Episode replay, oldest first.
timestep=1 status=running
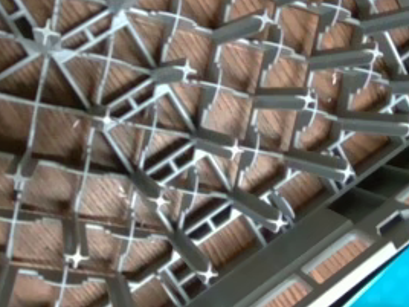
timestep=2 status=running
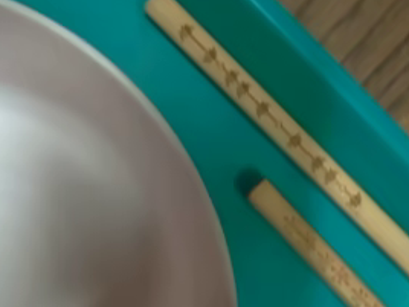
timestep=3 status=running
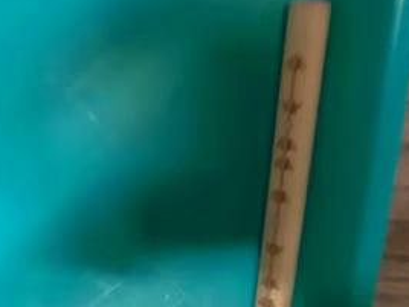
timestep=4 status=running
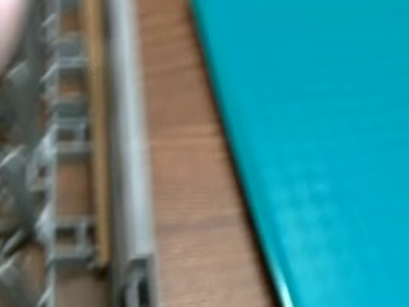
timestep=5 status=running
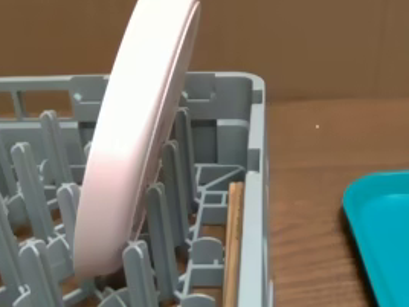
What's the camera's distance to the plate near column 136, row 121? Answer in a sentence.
The distance between the lens and the plate near column 136, row 121 is 21.1 centimetres.
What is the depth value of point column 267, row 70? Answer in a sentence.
The estimated depth of point column 267, row 70 from the camera is 60.0 centimetres.
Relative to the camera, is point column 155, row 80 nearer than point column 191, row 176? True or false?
true
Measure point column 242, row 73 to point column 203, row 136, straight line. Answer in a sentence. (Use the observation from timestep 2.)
Point column 242, row 73 and point column 203, row 136 sit about 1.9 centimetres from each other.
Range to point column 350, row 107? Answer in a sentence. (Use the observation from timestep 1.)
The range from the camera to point column 350, row 107 is 38.9 centimetres.
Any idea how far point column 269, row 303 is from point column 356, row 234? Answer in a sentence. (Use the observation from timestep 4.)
The real-world distance between point column 269, row 303 and point column 356, row 234 is approximately 8.3 centimetres.
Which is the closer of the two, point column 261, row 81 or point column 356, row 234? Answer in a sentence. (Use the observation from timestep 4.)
Of point column 261, row 81 and point column 356, row 234, the one in front from the camera's view is point column 356, row 234.
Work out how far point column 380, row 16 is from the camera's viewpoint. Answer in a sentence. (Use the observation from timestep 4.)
The z-distance from the camera to point column 380, row 16 is 47.4 centimetres.
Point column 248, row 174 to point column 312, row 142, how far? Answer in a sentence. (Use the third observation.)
The distance from point column 248, row 174 to point column 312, row 142 is 1.5 centimetres.
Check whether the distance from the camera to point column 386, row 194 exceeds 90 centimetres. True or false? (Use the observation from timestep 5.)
false
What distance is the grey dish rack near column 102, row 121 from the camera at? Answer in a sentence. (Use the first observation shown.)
The camera depth at the grey dish rack near column 102, row 121 is 33.1 centimetres.
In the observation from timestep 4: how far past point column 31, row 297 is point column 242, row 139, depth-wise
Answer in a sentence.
Compared with point column 31, row 297, point column 242, row 139 is farther from the lens by 8.2 centimetres.
